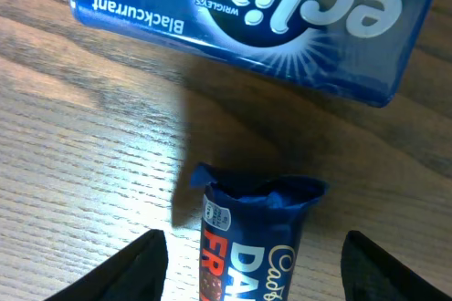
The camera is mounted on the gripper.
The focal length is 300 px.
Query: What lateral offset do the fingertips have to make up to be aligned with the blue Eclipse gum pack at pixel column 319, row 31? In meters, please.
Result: right: 0.016 m
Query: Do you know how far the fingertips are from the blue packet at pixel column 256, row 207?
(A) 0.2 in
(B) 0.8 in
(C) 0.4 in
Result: B
